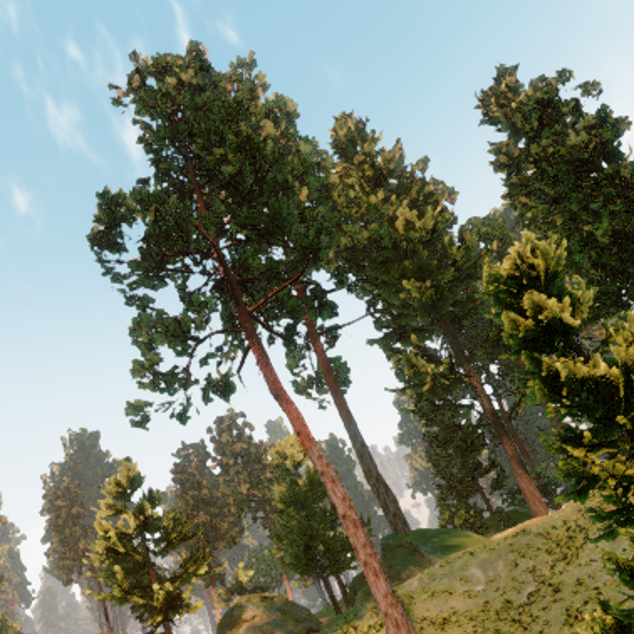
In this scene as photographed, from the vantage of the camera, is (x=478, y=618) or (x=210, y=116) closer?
(x=478, y=618)

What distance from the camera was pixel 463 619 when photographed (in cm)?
2777

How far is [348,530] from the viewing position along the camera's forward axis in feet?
96.6

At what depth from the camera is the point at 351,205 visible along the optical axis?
5729 cm

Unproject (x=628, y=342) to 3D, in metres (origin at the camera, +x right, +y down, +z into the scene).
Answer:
(6.32, 0.59, 11.00)

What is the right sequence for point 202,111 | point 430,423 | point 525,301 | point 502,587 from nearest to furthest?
point 525,301 → point 502,587 → point 202,111 → point 430,423

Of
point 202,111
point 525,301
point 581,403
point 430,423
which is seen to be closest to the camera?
point 581,403

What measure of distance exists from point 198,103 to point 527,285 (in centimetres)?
3987

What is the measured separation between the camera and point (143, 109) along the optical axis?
44.0m

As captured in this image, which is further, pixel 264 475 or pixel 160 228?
pixel 264 475

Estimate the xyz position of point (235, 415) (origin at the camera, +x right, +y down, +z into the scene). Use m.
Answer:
(-11.66, 14.26, 75.30)

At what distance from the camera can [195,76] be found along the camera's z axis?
4661 centimetres

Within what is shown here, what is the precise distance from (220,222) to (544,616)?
33.0 m

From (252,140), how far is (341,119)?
3330 cm

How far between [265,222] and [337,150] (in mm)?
32566

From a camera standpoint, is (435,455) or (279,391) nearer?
(279,391)

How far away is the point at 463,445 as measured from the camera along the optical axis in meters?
57.8

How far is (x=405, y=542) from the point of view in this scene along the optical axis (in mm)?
42454

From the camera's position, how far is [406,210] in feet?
183

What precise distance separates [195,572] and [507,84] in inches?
2104

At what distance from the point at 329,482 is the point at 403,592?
422 inches

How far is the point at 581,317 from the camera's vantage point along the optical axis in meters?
12.1

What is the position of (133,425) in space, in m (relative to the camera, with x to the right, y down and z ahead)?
(-11.08, 6.61, 31.62)
